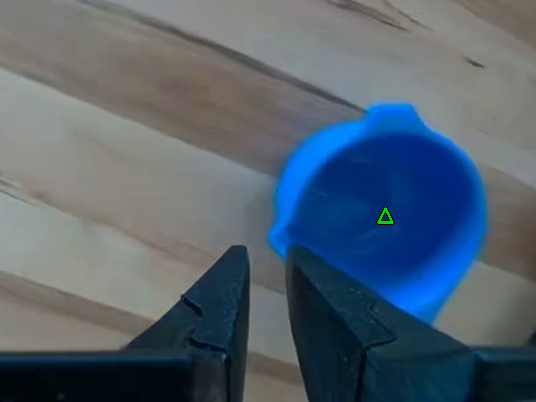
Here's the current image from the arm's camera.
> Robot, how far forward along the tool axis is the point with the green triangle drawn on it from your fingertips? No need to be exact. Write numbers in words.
eight centimetres
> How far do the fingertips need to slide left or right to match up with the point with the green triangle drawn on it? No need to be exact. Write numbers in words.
right six centimetres
